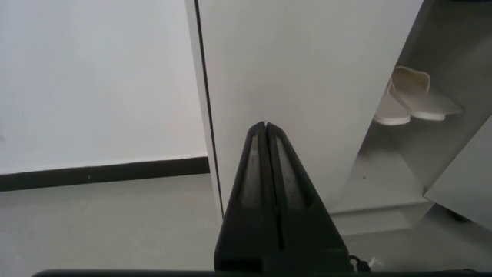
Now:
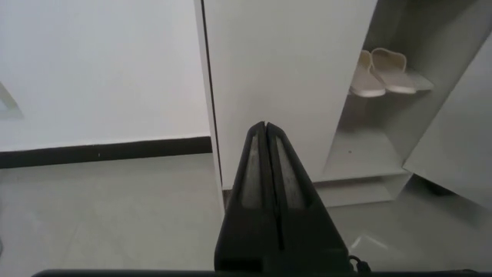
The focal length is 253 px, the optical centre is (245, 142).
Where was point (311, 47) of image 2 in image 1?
[330, 76]
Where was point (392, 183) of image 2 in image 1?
[411, 211]
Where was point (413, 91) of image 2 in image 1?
[442, 117]
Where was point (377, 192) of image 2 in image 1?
[394, 220]
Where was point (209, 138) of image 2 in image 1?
[207, 157]
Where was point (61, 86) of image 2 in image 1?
[45, 107]
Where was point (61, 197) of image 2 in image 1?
[47, 225]
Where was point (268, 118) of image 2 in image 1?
hidden
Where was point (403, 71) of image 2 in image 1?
[426, 91]
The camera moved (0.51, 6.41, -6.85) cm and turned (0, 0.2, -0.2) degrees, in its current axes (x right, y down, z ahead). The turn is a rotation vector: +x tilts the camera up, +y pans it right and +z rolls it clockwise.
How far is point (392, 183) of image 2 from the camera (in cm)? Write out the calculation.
In image 1: (411, 211)
Lens distortion: small
With the camera's turn undone = (411, 211) rotated by (0, -0.2, 0.2) degrees = (409, 211)
Shift in y = 211 − 183 = 28 px
Pixels from centre = 211 − 142 = 69 px
Depth = (focal length × move down − pixels from centre × move ahead) / shift = (253 × 6.41 − 69 × (-6.85)) / 28 = (1621.73 − (-472.65)) / 28 = 2094.38 / 28 = 74.8 cm
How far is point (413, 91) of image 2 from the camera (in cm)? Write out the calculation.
In image 1: (442, 117)
Lens distortion: small
With the camera's turn undone = (442, 117) rotated by (0, -0.2, 0.2) degrees = (441, 118)
Shift in x = 441 − 413 = 28 px
Pixels from centre = 441 − 245 = 196 px
Depth = (focal length × move right − pixels from centre × move ahead) / shift = (253 × 0.51 − 196 × (-6.85)) / 28 = (129.03 − (-1342.6)) / 28 = 1471.63 / 28 = 52.6 cm
